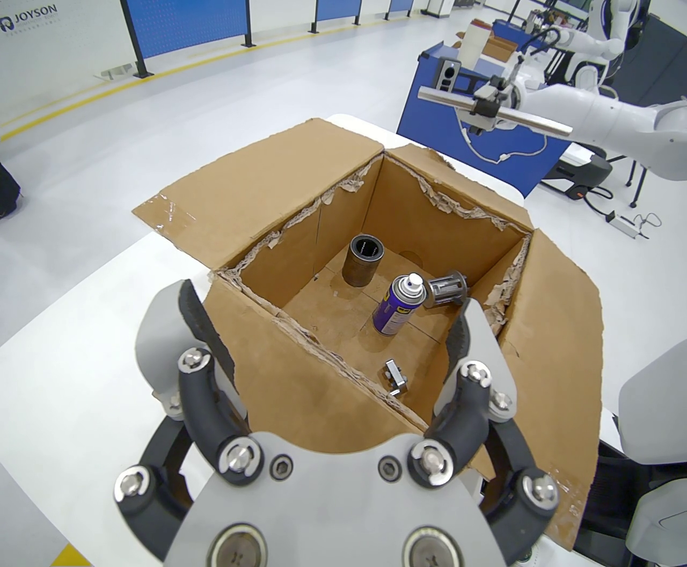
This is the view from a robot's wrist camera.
I need the length of the dark cylinder. I need it in centimetres. Round it.
8 cm
Does the dark cylinder stretch wider than 2.6 cm? True or false?
true
Check which of the metal bearing and the small metal bracket is farther from the camera.
the metal bearing
How far away does the blue spray can sit from the point where this was shot, in centimetres? Round it.
32 cm
